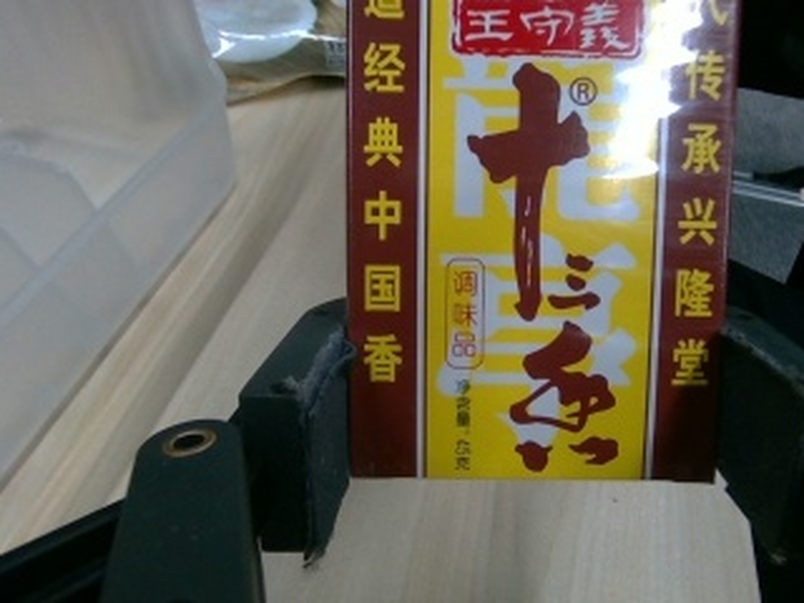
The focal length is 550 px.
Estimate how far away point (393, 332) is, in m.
0.087
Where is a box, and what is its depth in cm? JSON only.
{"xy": [541, 109], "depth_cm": 8.4}
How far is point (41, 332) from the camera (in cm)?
15.5
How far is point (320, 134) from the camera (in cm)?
29.0
